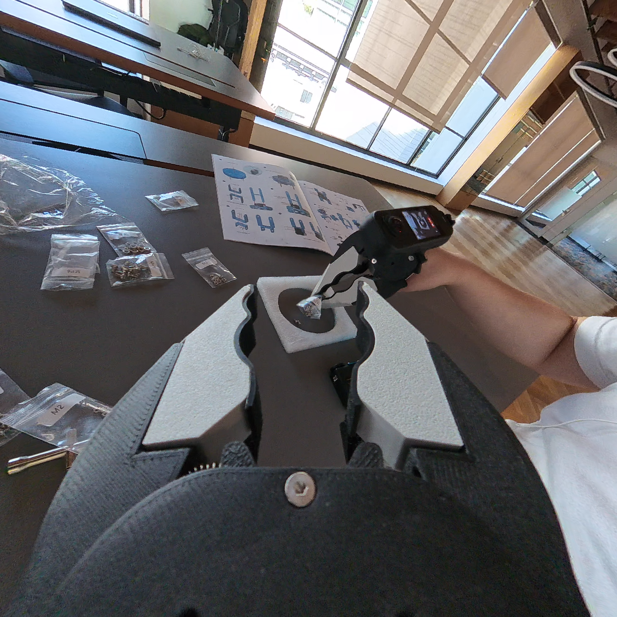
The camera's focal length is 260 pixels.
Looking at this photo, what's the depth of the open instruction booklet @ <277, 207> in cm? Round it.
Answer: 51
With the labelled bag @ <57, 410> as zero, what's the depth of the dark table @ <100, 334> in cm? Round it.
Answer: 5
How far is the open instruction booklet @ <277, 207> located from the crumpled plastic bag @ <40, 197> in cm? Round it.
Answer: 33
What's farther from the viewpoint: the spot at pixel <2, 286> or the crumpled plastic bag @ <40, 197>?
Answer: crumpled plastic bag @ <40, 197>
Tell me which of the foam square @ <293, 340> and the spot at pixel <306, 106> sits nearer to the lens.
Answer: foam square @ <293, 340>
how far away is the spot at pixel <108, 391> from the camera in this shot
Measure in cm. Round it.
Answer: 22
Estimate the true distance between the labelled bag @ <57, 410> and the foam square @ <293, 340>. Measure in cm. Round it.
Answer: 21
